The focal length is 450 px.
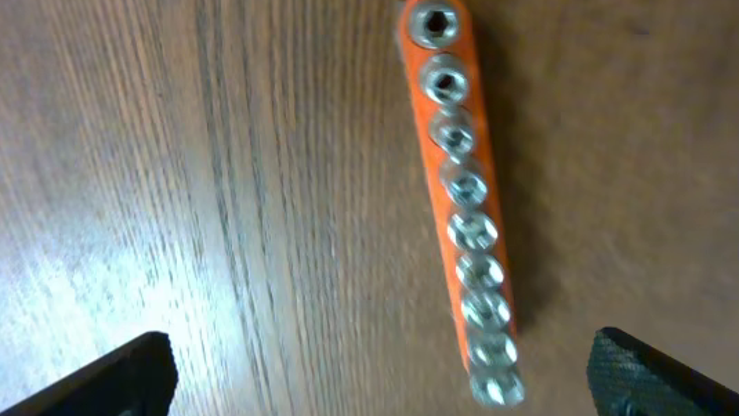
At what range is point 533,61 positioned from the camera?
0.11 meters

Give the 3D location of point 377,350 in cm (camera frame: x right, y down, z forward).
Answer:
(0.3, 5.0, 16.0)

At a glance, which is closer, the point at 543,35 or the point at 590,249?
the point at 543,35

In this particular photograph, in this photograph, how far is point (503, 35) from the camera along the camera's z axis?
4.35 inches

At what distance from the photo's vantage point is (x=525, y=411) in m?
0.17

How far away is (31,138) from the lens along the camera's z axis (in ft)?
0.43

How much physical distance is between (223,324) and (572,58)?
138 millimetres

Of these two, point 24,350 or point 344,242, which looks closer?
point 344,242

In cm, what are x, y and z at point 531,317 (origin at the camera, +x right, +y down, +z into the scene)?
(5.5, 3.7, 15.1)

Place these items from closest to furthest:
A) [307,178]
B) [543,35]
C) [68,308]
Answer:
1. [543,35]
2. [307,178]
3. [68,308]

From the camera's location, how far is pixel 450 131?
109mm

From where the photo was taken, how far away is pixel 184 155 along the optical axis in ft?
0.43

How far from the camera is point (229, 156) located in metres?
0.13

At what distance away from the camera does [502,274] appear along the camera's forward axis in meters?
0.12

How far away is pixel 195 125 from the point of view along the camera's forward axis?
0.412 feet

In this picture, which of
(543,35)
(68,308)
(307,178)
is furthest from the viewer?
(68,308)

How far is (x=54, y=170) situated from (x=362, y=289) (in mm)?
99

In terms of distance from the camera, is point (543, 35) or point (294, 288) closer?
point (543, 35)

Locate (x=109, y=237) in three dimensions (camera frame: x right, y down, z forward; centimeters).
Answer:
(-8.2, 0.9, 14.4)

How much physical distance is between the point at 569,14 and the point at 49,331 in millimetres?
196

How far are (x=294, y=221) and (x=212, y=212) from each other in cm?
2.5

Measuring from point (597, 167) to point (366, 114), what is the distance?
6.7 centimetres

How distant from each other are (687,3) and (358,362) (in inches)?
5.76
